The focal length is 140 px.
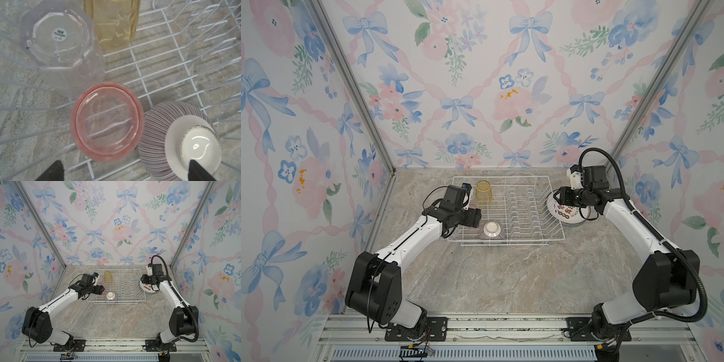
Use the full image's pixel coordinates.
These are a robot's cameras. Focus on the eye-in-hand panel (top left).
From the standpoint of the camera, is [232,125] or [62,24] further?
[232,125]

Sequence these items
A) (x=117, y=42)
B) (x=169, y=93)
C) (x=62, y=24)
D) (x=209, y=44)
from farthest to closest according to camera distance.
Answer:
(x=209, y=44) → (x=169, y=93) → (x=117, y=42) → (x=62, y=24)

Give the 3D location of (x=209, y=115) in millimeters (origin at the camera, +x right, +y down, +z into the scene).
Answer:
(159, 41, 254)

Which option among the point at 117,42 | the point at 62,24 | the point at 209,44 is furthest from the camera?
the point at 209,44

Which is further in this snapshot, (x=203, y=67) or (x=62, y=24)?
(x=203, y=67)

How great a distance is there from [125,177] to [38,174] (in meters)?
0.123

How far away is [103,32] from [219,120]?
24.2cm

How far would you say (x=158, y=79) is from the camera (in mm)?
254

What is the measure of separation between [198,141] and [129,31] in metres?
0.154

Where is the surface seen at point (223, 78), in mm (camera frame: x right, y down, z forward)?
(198, -21, 270)

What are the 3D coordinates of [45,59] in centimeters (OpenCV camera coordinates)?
(-6.5, -2.6, 12.8)

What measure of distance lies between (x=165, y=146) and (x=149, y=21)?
21.6 centimetres

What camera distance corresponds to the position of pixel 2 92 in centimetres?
22.3

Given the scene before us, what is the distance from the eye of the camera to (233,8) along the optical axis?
0.287 metres

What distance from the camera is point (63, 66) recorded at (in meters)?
0.130

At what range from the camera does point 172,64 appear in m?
0.263

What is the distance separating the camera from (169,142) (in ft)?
0.536

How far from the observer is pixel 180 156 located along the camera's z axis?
0.502 ft

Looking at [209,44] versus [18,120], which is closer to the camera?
[18,120]

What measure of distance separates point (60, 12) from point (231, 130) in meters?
0.311

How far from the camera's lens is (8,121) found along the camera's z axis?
0.217 meters

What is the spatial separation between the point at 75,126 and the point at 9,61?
185 millimetres

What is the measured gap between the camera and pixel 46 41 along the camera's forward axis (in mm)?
132
